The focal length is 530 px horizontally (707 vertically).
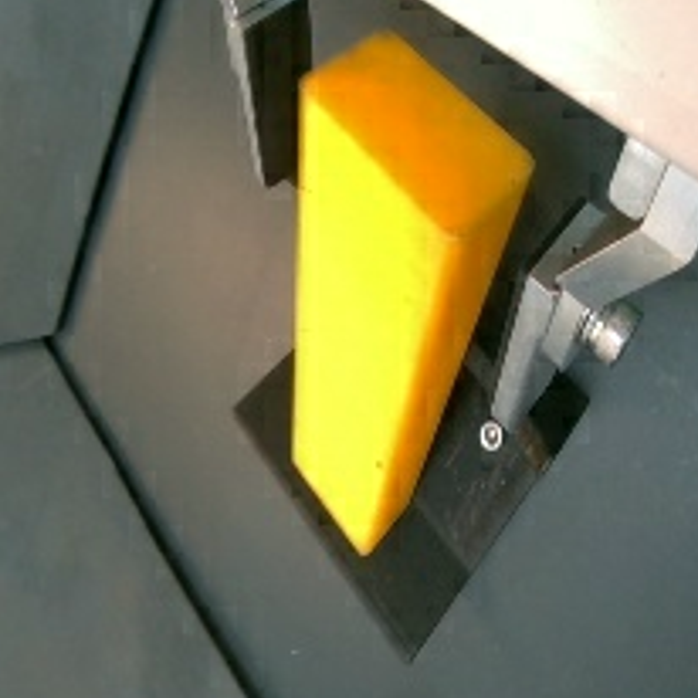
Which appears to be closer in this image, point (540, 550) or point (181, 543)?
point (540, 550)

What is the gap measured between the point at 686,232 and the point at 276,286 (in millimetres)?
222

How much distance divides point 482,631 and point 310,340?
13.7 centimetres

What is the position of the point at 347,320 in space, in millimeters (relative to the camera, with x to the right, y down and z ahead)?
(0, -6, 155)

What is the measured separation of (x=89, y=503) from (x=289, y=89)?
0.290 metres

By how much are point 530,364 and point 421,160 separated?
1.71 inches

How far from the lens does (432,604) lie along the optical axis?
22.5 centimetres

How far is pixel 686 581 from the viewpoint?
194 mm

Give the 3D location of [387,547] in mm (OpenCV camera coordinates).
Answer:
(17, 67, 235)

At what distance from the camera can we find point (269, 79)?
0.464 ft

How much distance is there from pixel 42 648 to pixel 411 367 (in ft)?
0.989

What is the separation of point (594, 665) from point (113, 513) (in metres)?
0.292

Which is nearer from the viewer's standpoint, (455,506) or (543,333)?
(543,333)

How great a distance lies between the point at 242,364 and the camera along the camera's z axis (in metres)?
0.303

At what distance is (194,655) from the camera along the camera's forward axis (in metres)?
0.317

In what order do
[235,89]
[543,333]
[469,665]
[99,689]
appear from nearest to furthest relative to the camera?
[543,333], [469,665], [235,89], [99,689]

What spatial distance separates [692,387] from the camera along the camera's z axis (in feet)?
0.618

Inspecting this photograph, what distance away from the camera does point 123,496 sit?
0.355 metres

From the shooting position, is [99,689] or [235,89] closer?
[235,89]

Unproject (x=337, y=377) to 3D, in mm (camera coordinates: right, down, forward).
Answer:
(-4, 7, 176)

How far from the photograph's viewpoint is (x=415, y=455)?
18.8 centimetres

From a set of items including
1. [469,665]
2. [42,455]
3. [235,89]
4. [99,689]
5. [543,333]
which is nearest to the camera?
[543,333]

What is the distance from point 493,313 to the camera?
22.2cm
